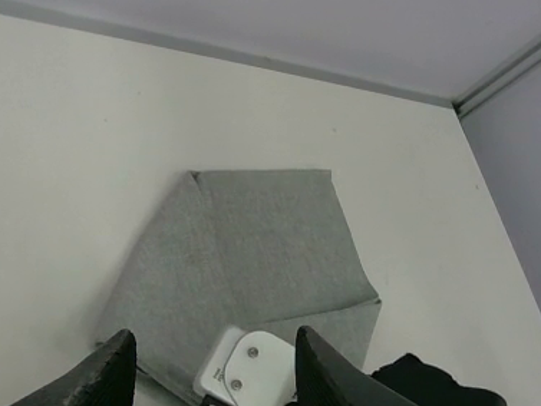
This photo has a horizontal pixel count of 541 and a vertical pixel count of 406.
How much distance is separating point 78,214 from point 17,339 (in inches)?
4.75

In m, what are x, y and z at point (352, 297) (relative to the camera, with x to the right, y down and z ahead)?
(0.087, 0.102, 0.607)

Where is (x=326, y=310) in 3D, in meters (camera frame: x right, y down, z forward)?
(0.057, 0.111, 0.577)

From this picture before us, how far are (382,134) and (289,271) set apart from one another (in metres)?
0.30

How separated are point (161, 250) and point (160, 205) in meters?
0.05

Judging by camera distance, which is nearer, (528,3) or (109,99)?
(109,99)

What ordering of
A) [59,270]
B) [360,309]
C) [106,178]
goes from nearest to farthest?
[59,270]
[106,178]
[360,309]

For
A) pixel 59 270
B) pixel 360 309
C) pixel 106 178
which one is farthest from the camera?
pixel 360 309

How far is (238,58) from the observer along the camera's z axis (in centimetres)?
70.0

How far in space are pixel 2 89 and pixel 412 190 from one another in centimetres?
51.1

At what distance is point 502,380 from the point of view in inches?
27.05

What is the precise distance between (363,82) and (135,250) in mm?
480

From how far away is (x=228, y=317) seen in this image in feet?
1.65

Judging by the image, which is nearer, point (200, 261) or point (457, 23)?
point (200, 261)

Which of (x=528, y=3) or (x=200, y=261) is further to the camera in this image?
(x=528, y=3)

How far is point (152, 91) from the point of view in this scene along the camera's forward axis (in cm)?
58.4

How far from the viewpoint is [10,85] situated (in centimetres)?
49.1

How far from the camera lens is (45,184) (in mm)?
463

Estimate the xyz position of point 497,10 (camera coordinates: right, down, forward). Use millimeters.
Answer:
(288, -244, 777)

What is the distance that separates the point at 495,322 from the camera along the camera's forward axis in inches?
28.83

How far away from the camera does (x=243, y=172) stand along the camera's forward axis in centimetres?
60.1

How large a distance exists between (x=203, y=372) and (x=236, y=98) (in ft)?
1.37

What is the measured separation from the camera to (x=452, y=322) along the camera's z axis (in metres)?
0.68
